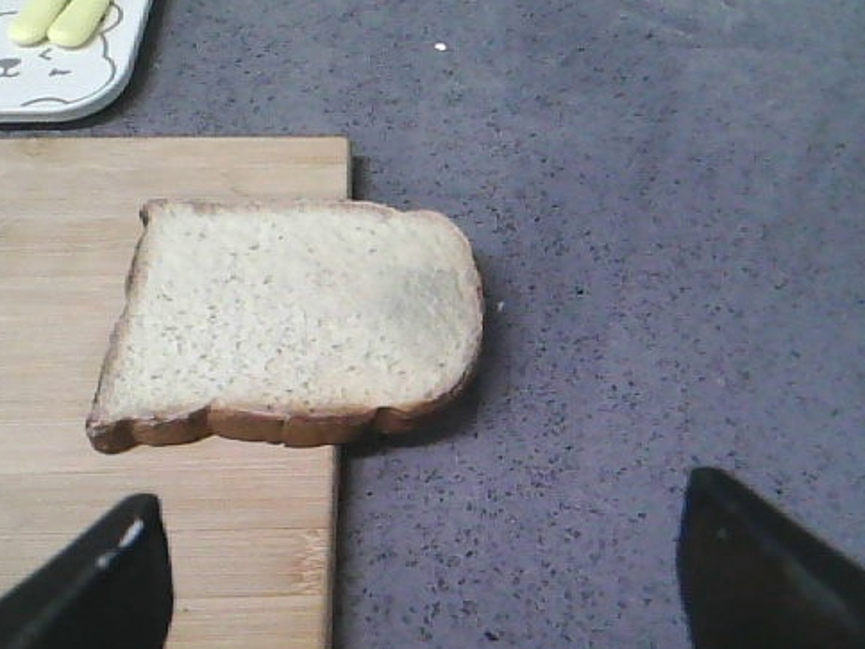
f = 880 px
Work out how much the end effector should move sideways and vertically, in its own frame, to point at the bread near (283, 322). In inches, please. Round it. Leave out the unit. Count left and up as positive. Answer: (2, -2)
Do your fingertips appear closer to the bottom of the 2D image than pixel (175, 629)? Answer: no
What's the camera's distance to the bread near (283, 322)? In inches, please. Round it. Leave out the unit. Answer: 13
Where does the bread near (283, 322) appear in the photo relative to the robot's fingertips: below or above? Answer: above
